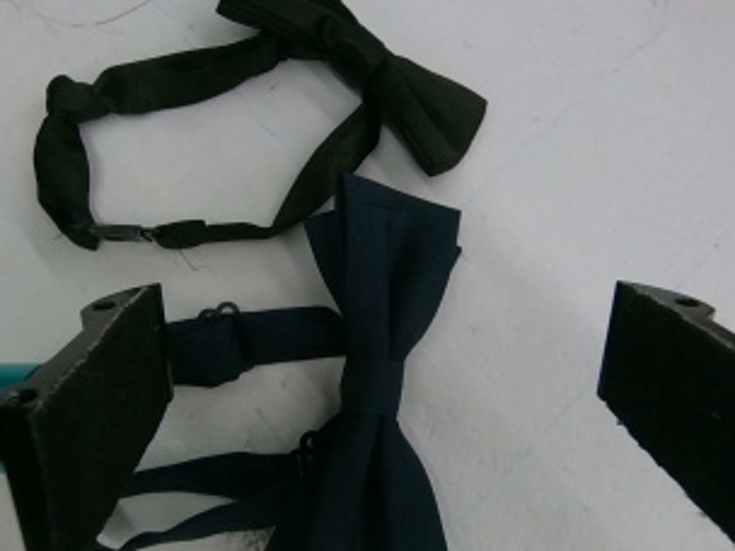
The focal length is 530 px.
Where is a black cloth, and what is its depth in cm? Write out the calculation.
Position in the image: (433, 112)
Edges: (40, 197), (404, 59)
Apparent span = √((404 - 40)² + (197 - 59)²) = 389 px
Physical span ≈ 12.2 cm
Depth = focal length · physical span / apparent span = 530 · 12.2 / 389 = 16.6 cm
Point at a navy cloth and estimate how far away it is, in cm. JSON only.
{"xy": [342, 496], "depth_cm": 13.7}
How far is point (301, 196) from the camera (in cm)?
16.6
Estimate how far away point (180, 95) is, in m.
0.175
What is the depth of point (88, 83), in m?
0.180
